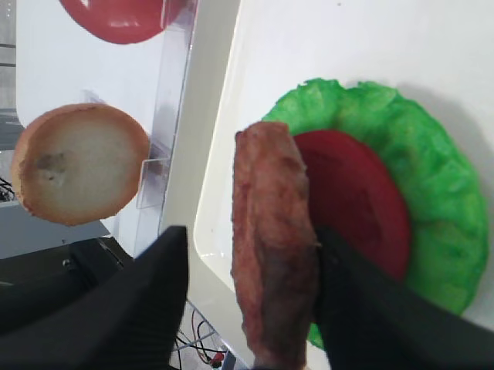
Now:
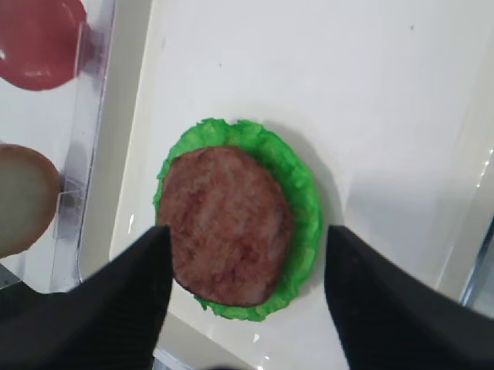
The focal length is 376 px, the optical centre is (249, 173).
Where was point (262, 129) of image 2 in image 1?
[396, 95]
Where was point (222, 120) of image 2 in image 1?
[335, 82]
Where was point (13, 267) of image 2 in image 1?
[110, 228]
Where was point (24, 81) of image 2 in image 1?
[109, 32]
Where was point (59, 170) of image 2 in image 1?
[147, 133]
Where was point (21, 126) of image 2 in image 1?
[116, 84]
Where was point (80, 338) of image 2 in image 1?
on the gripper
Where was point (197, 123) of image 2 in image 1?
[299, 86]
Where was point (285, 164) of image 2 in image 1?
[431, 152]
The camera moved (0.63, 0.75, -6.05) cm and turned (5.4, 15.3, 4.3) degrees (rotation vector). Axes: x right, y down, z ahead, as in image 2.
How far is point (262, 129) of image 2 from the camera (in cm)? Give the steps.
Match in image 1: (396, 95)
Lens distortion: small
Corrected for the turn = (396, 95) rotated by (-5.4, -15.3, -4.3) degrees = (283, 129)
Parallax in x = 283 − 262 = 21 px
Pixels from centre = 283 − 249 = 34 px
Depth = (focal length × move right − pixels from centre × move ahead) / parallax = (376 × 0.63 − 34 × (-6.05)) / 21 = (236.88 − (-205.7)) / 21 = 442.58 / 21 = 21.1 cm
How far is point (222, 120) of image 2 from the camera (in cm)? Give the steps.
Match in image 1: (335, 82)
Lens distortion: small
Corrected for the turn = (335, 82) rotated by (-5.4, -15.3, -4.3) degrees = (227, 118)
Parallax in x = 227 − 222 = 5 px, too small to triangulate
Depth ≈ 22.0 cm
